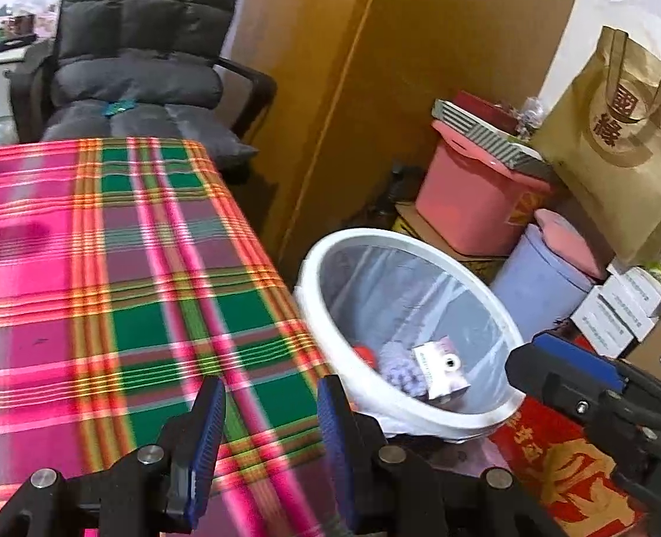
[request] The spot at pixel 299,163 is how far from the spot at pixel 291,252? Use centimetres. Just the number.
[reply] 20.6
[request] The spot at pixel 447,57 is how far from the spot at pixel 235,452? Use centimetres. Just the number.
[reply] 71.4
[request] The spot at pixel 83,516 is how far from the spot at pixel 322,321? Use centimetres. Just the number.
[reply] 21.5
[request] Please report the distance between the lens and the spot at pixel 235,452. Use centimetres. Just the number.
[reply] 16.9
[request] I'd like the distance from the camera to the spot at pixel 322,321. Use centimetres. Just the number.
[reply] 26.1
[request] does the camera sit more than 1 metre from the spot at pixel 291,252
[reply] no
